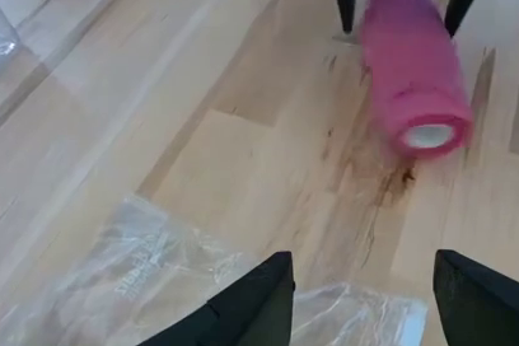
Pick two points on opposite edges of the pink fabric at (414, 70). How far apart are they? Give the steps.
Actual size ≈ 4.5 cm
Edges: (373, 81), (458, 60)
Size in the image = √((458 - 373)² + (81 - 60)²) = 88 px
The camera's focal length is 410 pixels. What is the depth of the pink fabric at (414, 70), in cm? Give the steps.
Distance = focal length × actual size / size in the image = 410 × 4.5 / 88 = 21.0 cm
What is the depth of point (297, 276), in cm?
20.3
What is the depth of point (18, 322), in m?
0.197
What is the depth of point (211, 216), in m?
0.221
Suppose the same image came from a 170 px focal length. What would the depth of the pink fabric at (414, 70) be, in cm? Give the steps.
Distance = focal length × actual size / size in the image = 170 × 4.5 / 88 = 8.7 cm
